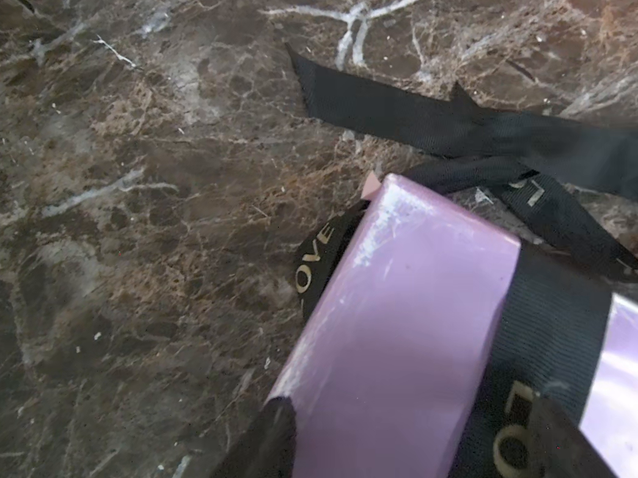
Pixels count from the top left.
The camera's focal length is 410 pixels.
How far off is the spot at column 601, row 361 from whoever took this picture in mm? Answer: 93 mm
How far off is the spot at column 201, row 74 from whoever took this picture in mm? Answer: 207 mm
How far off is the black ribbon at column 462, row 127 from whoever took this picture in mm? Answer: 177 mm
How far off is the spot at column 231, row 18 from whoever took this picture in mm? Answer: 206 mm
